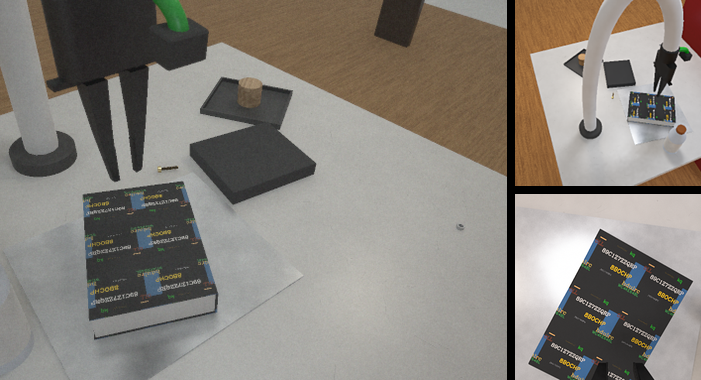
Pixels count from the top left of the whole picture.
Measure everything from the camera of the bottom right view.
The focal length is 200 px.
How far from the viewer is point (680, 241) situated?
0.888 ft

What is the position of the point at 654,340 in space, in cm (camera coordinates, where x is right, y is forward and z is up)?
(5.7, 24.8, -6.6)

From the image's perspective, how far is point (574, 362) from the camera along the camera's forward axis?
0.824ft

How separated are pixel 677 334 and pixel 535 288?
207 millimetres

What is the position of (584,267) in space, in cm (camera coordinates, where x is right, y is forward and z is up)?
(-2.8, 24.0, 2.3)

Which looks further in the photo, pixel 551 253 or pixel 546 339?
pixel 551 253

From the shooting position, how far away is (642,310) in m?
0.244

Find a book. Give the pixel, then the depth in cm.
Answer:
[610, 313], 24.5 cm

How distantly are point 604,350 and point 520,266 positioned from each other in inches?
6.15

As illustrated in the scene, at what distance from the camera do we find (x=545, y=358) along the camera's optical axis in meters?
0.251

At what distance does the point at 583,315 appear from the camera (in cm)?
24.5

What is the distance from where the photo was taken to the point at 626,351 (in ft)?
0.819

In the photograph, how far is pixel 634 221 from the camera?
27.1 centimetres

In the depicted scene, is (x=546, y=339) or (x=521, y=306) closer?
(x=546, y=339)

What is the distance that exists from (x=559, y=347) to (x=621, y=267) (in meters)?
0.123

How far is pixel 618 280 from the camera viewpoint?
0.791 feet

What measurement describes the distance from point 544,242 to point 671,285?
0.173 m
